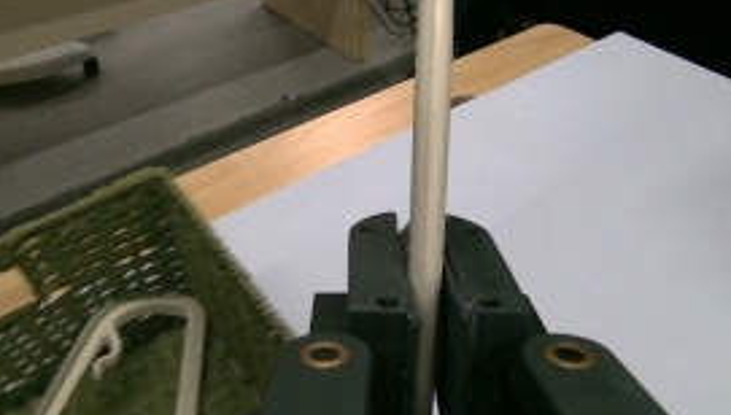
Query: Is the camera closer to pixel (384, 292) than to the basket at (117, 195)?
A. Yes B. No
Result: A
